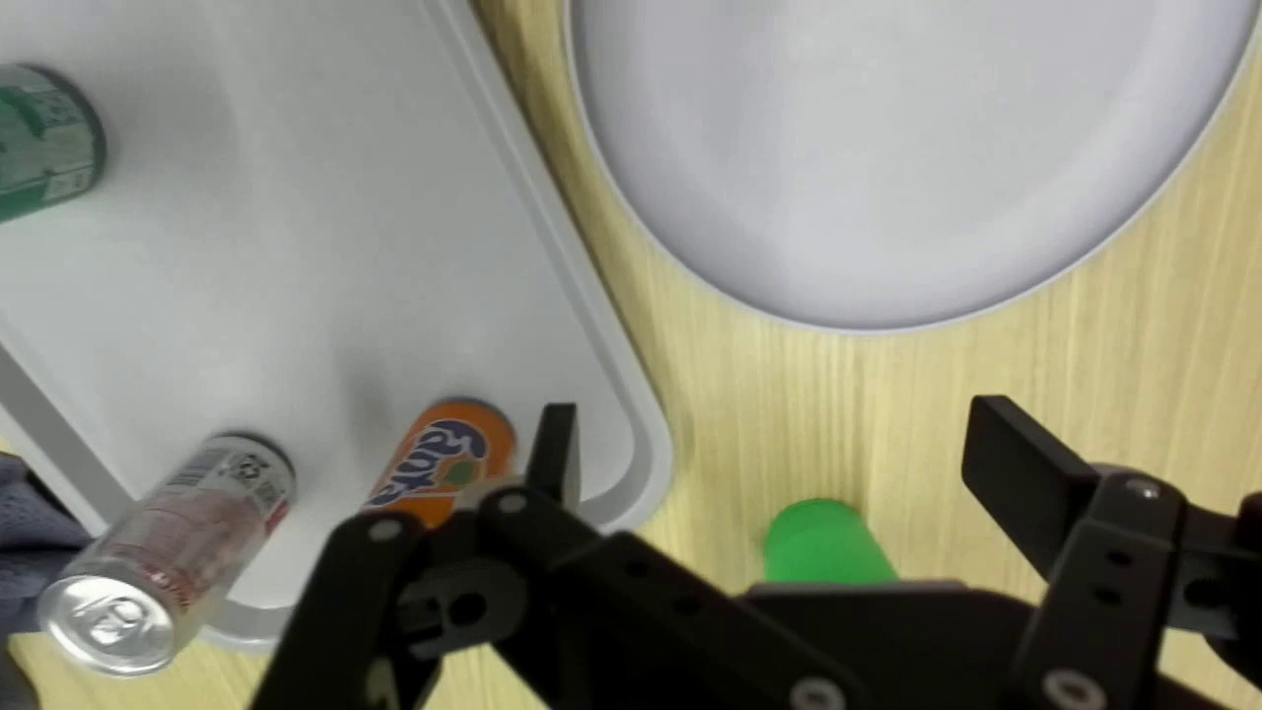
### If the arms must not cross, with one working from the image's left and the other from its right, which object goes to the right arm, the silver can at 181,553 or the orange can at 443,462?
the orange can

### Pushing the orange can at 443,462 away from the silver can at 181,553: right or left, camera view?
right

